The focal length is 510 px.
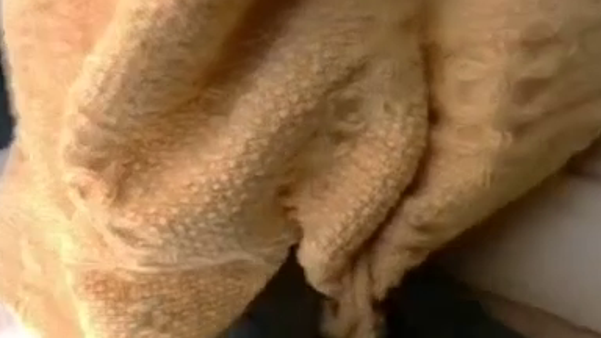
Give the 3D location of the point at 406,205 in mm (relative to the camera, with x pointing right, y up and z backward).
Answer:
(19, -7, -91)

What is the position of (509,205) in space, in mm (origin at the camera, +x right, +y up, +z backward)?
(42, -7, -102)

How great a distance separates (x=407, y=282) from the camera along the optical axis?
0.087m

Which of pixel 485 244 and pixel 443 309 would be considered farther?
pixel 485 244

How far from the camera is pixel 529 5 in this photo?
0.083m

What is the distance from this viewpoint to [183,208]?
9.5cm

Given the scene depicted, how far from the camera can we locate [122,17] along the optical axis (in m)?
0.093

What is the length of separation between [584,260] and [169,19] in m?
0.086

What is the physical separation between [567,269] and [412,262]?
30mm

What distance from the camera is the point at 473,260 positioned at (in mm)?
106

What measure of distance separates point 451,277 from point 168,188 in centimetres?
6.3

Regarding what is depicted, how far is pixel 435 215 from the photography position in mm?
89

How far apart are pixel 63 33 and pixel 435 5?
79mm

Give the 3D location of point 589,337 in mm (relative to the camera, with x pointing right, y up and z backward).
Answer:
(53, -31, -91)

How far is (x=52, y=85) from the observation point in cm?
11.3

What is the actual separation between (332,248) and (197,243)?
0.086ft

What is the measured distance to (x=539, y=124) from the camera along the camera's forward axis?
0.285 ft

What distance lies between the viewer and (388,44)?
0.090 m

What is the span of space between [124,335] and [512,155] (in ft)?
0.281
